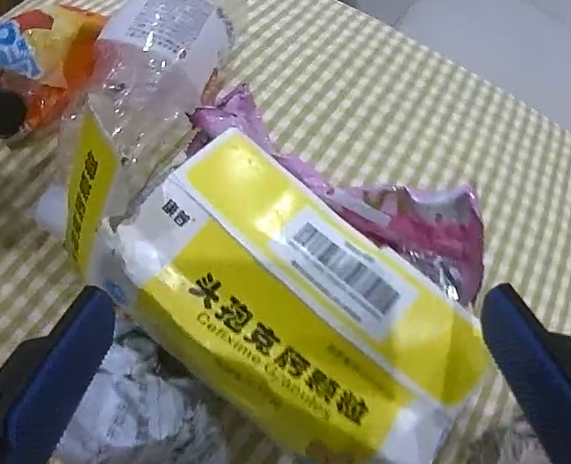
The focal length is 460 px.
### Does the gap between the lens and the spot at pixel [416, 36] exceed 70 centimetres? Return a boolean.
True

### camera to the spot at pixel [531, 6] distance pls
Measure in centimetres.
114.7 centimetres

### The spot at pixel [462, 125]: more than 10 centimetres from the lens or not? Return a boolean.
True

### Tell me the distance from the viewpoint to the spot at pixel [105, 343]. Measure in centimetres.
10.7 centimetres

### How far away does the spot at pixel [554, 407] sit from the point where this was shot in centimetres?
7.4 centimetres

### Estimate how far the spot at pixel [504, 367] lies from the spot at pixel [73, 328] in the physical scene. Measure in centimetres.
10.0 centimetres

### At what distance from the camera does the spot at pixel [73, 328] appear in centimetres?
9.3 centimetres

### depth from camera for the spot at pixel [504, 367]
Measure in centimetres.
9.7 centimetres

